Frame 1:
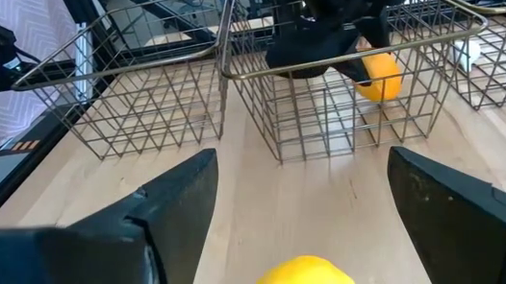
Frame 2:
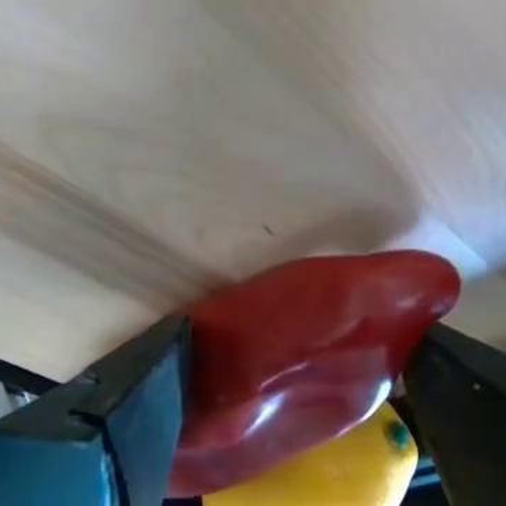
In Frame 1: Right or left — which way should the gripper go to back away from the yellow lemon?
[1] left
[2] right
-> 1
